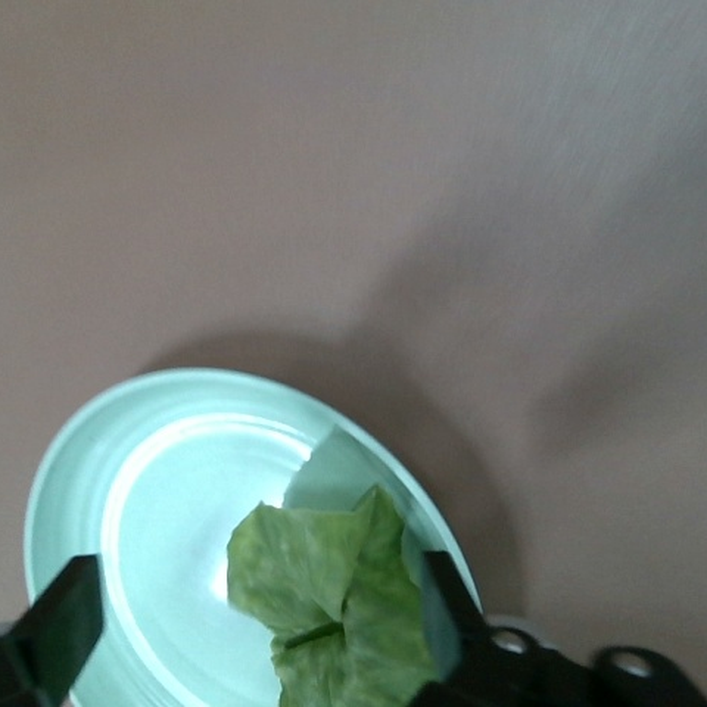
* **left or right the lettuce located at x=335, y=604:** right
